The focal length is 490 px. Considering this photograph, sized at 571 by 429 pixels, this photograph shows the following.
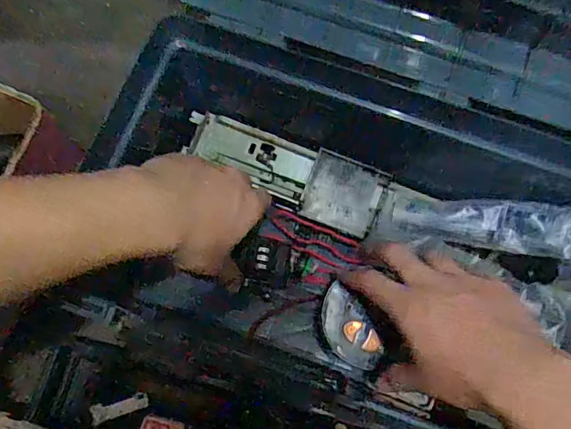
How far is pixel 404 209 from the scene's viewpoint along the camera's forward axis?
0.46m

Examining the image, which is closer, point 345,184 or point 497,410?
point 497,410

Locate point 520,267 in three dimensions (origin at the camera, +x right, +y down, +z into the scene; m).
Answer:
(0.219, 0.050, 0.454)

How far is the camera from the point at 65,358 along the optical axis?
44.8 cm

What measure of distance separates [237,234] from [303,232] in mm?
130

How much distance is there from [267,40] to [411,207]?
0.21m

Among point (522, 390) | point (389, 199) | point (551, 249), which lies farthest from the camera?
point (389, 199)

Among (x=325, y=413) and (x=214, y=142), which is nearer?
(x=325, y=413)

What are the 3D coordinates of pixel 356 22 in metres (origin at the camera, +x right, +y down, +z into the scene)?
(0.067, -0.180, 0.458)

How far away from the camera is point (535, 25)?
41.7 centimetres

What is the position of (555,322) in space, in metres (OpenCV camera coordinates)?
(0.244, 0.098, 0.440)

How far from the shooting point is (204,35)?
0.42 meters

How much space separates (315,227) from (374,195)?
0.216 feet

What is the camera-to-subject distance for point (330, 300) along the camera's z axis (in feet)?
1.53

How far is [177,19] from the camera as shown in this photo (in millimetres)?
403

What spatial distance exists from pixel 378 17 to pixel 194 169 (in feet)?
0.80

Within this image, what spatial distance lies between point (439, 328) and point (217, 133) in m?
0.28

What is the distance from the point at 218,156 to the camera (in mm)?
491

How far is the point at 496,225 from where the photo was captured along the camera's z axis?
431mm

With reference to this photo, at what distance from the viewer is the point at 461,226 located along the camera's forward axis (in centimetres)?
44.2

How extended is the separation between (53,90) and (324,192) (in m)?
0.46

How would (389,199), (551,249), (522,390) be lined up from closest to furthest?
(522,390) → (551,249) → (389,199)
